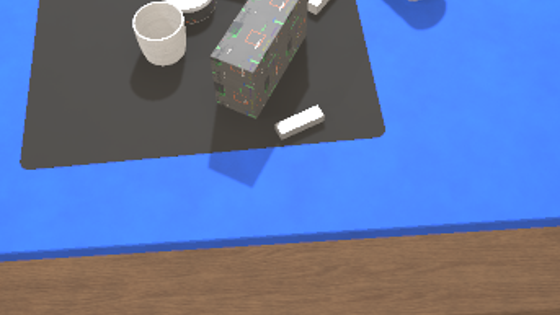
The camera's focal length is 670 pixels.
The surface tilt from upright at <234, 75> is 1°.
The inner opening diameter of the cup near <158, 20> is 2.8 in.
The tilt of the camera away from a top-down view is 29°.
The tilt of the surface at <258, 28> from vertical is 90°.
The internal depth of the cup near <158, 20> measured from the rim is 2.5 in.
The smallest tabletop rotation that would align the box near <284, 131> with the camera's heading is 63°.
